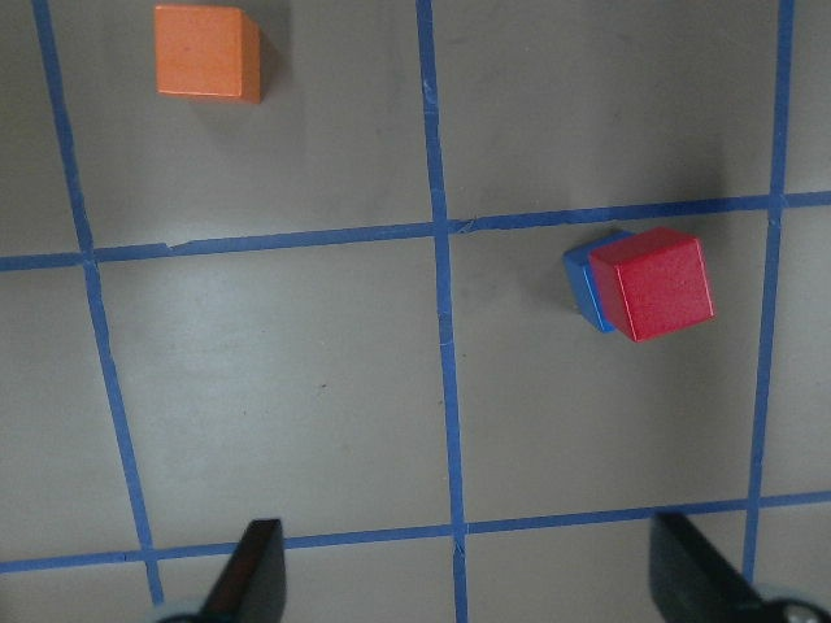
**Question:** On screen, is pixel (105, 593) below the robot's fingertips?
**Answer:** yes

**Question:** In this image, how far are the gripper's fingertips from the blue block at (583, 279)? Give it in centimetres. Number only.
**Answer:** 25.7

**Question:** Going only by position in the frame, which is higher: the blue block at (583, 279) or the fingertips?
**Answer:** the blue block at (583, 279)

